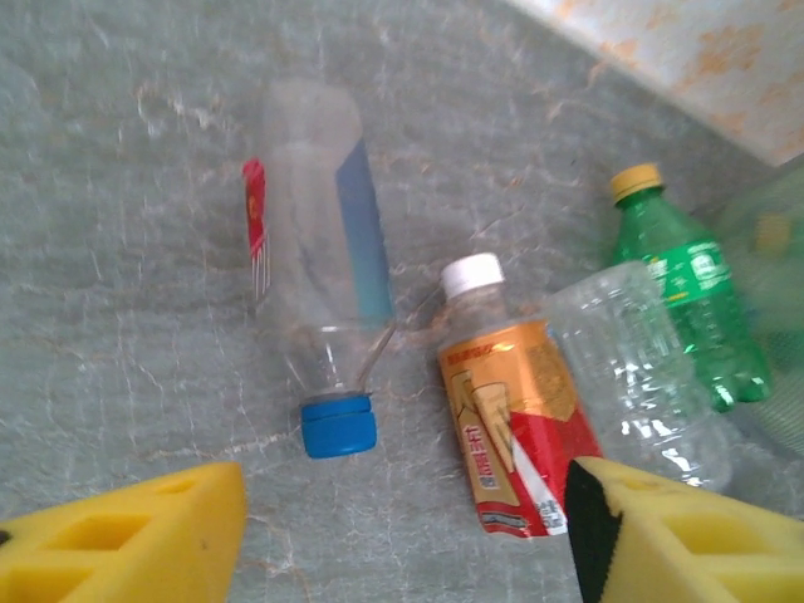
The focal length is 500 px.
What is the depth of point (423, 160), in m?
0.303
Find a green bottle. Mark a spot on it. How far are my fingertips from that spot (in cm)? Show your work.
Where the fingertips would meet: at (402, 485), depth ≈ 9.4 cm
Green bottle: at (685, 289), depth ≈ 28.9 cm
Ahead = object depth − fingertip depth = 28.9 − 9.4 = 19.5 cm
Right of the fingertips ≈ 16.9 cm
Down from the fingertips ≈ -4.2 cm
Total distance = √(ahead² + right² + down²) = √(19.5² + 16.9² + (-4.2)²) = 26.1 cm
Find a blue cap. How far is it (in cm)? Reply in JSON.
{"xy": [339, 429], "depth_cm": 19.4}
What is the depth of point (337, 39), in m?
0.304
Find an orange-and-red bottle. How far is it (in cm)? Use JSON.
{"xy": [515, 416], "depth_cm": 21.4}
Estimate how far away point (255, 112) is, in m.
0.266
